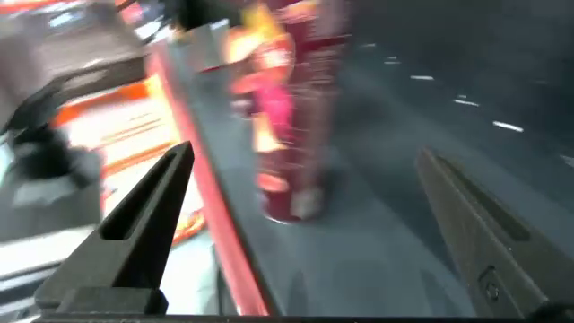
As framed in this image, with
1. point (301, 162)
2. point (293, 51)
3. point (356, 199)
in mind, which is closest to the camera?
point (293, 51)

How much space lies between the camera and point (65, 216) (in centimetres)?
44.0

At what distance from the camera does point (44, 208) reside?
0.45 metres

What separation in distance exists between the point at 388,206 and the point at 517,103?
0.660 feet

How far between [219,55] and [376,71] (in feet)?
0.91

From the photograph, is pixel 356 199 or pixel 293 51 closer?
pixel 293 51

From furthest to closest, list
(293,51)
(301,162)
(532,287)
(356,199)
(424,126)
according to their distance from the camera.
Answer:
(424,126)
(356,199)
(301,162)
(293,51)
(532,287)

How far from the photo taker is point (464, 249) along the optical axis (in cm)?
9.2

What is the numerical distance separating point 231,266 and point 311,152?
0.407 ft

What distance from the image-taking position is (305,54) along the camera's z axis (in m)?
0.19

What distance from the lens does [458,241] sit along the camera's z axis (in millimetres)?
94

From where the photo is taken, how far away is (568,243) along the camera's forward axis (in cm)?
26.3

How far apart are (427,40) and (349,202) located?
0.815ft

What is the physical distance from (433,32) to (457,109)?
0.11 metres

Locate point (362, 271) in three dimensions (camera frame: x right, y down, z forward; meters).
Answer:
(0.066, 0.095, 0.252)

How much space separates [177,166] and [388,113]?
38.1 centimetres

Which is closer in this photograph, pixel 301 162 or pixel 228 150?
pixel 301 162

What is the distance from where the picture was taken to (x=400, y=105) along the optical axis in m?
0.44

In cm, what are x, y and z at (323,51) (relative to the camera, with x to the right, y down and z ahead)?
(2.4, -7.1, 18.8)

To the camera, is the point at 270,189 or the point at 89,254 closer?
the point at 89,254

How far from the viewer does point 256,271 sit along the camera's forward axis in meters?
0.26

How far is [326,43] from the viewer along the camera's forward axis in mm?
185

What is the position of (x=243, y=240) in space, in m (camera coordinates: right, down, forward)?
(-0.040, 0.075, 0.278)
